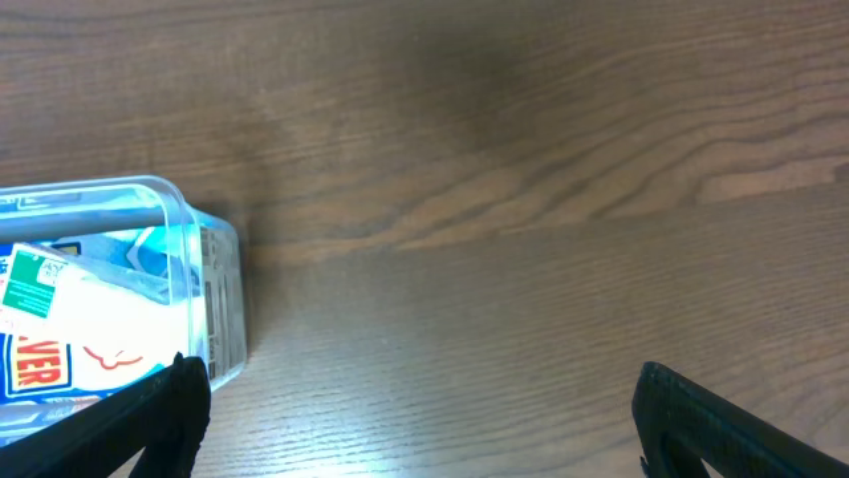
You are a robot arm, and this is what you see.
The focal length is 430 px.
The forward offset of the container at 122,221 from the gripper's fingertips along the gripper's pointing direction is 0.177 metres.
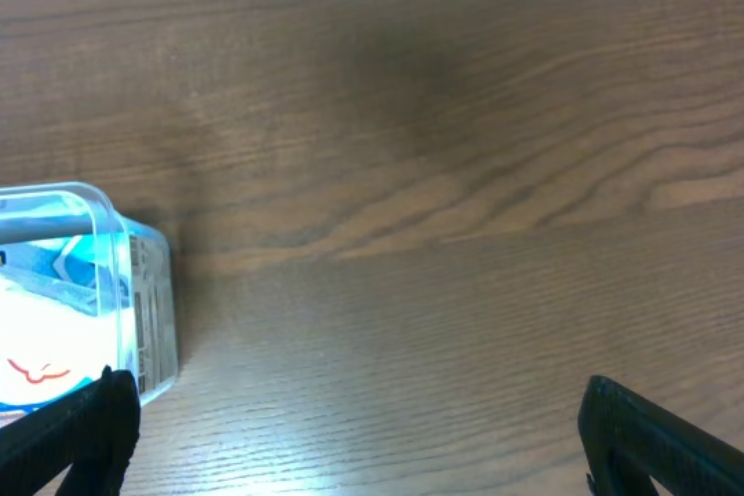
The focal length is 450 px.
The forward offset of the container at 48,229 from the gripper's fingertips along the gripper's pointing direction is 0.178 metres.
